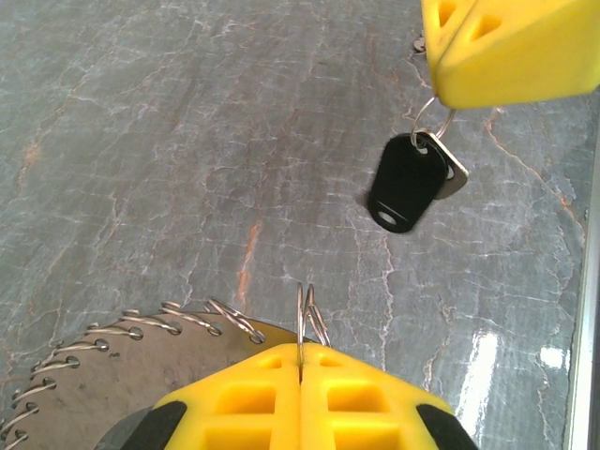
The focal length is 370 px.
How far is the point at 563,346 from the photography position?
0.201 metres

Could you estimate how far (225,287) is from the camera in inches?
8.25

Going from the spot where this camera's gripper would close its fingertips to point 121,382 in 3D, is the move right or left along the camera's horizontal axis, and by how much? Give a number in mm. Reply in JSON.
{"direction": "left", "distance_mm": 50}

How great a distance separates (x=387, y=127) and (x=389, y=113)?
0.051ft

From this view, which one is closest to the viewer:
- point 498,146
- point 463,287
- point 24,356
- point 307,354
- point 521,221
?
point 307,354

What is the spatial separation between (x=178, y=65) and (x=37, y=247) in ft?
0.617

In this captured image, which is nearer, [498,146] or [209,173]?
[209,173]

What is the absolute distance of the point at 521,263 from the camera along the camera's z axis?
22.8cm

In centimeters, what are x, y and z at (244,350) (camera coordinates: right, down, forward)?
(-1.3, 3.3, 9.7)

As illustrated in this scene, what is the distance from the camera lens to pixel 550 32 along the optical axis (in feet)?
0.252

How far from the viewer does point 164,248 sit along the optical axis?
220 millimetres

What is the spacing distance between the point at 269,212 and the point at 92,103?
17.2 centimetres

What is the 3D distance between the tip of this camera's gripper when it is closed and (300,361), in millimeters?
14

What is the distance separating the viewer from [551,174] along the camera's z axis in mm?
269

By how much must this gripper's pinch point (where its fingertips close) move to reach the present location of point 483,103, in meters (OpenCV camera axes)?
(0.047, -0.066, 0.001)

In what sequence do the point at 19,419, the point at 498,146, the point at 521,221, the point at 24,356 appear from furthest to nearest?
the point at 498,146 > the point at 521,221 > the point at 24,356 > the point at 19,419

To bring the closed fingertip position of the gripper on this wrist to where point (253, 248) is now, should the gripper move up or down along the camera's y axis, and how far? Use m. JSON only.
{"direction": "up", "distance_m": 0.021}

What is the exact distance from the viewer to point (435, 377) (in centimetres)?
18.9

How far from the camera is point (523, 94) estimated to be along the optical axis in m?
0.091

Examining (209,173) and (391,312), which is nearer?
(391,312)

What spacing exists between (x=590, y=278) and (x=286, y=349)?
0.230 m

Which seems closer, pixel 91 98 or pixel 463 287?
pixel 463 287

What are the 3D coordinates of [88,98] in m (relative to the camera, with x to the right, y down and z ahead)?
(-0.162, -0.100, 0.287)

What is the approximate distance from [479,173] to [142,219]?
23.5 cm

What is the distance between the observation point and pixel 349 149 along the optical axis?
0.272 metres

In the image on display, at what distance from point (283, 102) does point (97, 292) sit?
19.3 centimetres

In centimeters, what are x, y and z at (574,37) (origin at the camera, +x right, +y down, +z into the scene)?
(5.9, -4.0, 7.8)
